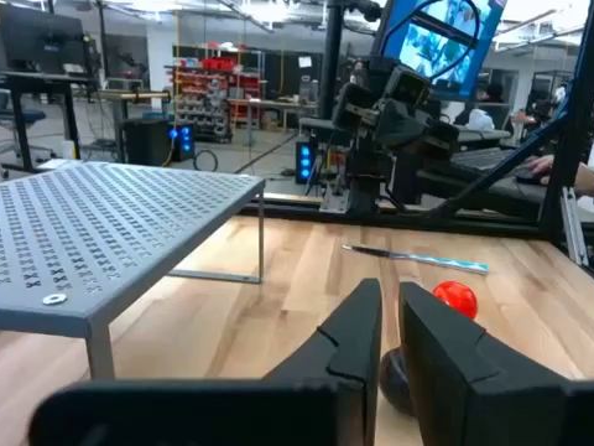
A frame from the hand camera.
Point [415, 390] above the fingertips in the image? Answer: no
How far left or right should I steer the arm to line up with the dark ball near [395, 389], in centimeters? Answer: 1.9 centimeters right
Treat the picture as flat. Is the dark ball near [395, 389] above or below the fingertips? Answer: below
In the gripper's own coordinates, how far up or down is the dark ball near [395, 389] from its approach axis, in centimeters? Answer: 15.2 centimeters down
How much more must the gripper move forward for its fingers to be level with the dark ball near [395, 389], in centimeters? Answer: 13.3 centimeters
